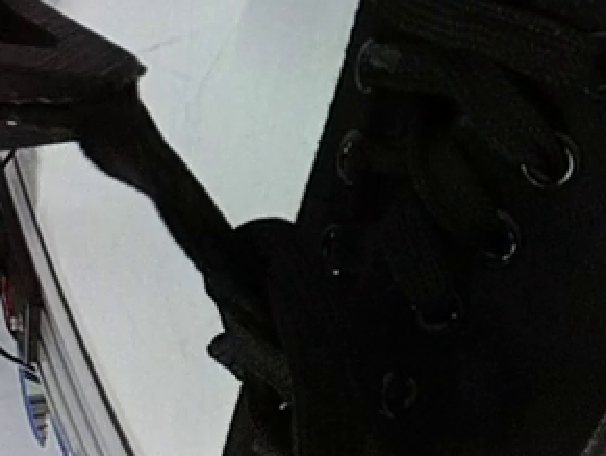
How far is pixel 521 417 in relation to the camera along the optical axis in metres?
0.111

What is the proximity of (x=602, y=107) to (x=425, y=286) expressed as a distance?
0.040m

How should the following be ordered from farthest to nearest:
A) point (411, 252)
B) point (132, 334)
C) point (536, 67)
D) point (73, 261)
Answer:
point (73, 261) → point (132, 334) → point (411, 252) → point (536, 67)

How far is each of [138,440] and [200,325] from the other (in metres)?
0.122

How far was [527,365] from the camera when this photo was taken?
0.355ft

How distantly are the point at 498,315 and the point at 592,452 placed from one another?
0.093 feet

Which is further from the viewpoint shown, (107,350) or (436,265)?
(107,350)

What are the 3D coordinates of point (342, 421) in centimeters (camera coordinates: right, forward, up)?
(0.5, 10.8, -3.0)

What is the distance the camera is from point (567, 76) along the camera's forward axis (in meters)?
0.090

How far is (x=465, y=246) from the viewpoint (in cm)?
11.0

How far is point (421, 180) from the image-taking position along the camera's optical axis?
108 mm

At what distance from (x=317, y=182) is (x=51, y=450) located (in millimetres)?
457

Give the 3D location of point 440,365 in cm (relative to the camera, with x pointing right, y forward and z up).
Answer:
(2.2, 11.7, -2.3)

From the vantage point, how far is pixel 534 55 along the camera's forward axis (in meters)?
0.092

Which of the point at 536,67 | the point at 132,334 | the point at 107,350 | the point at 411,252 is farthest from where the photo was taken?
the point at 107,350

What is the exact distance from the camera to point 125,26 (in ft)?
1.156

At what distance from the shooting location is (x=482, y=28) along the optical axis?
0.315ft

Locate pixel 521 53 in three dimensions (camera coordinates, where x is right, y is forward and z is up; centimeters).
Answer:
(3.0, 9.3, 2.4)

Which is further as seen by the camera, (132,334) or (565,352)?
(132,334)

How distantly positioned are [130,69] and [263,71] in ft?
0.396

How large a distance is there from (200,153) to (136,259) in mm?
92

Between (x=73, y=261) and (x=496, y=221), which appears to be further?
(x=73, y=261)

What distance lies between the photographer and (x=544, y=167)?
0.098 metres
